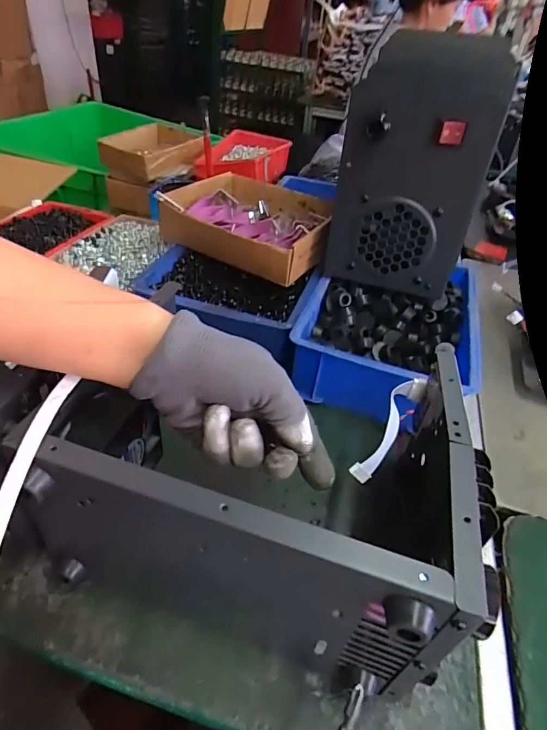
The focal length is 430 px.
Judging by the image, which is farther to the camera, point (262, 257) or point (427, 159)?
point (262, 257)

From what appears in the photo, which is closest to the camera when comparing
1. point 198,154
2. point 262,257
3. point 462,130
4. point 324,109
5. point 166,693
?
point 166,693

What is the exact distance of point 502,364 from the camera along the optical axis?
60.7cm

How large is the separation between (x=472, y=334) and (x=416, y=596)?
362 millimetres

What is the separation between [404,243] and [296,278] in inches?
5.47

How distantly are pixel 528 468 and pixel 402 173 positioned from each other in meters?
0.350

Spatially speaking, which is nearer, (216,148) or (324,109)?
(216,148)

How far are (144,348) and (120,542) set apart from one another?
0.118 meters

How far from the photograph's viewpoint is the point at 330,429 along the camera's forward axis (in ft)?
1.598

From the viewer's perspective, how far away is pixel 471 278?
60.8 cm

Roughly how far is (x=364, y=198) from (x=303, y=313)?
146 mm

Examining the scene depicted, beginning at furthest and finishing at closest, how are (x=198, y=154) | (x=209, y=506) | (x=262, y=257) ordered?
(x=198, y=154)
(x=262, y=257)
(x=209, y=506)

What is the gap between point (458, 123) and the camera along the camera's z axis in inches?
16.48

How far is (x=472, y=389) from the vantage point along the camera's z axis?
1.403 ft

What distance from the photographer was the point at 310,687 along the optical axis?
11.67 inches

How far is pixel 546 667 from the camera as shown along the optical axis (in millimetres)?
321

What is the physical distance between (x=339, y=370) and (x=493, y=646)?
268 millimetres

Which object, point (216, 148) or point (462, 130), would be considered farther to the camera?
point (216, 148)

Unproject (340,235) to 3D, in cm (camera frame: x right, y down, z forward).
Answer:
(8.1, -15.7, 52.9)

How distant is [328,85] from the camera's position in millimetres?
2132

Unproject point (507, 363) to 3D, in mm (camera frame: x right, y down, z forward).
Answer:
(329, -2, 610)

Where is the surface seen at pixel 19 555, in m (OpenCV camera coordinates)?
(-0.198, 0.148, 0.338)

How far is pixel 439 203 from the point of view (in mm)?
470
